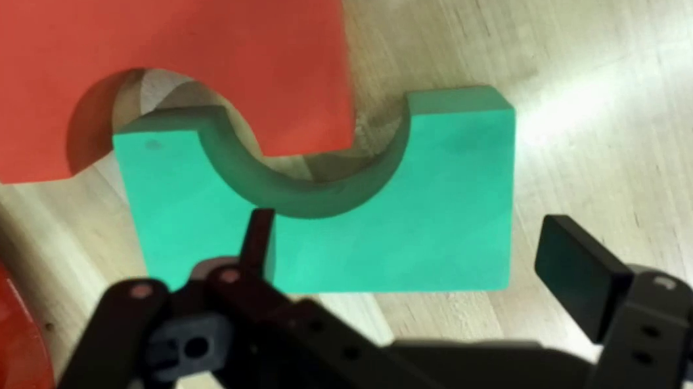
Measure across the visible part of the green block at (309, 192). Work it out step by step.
Real size ≈ 14.9 cm
Opposite edges: (128, 197), (512, 187)
Size in the image = √((512 - 128)² + (197 - 187)²) = 384 px
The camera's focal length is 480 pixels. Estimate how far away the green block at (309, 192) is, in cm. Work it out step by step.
Depth = focal length · real size / size in the image = 480 · 14.9 / 384 = 18.6 cm
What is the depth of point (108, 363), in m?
0.08
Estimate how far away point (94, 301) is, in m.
0.27
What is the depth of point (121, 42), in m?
0.17
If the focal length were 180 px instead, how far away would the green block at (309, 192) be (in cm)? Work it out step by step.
Depth = focal length · real size / size in the image = 180 · 14.9 / 384 = 7.0 cm
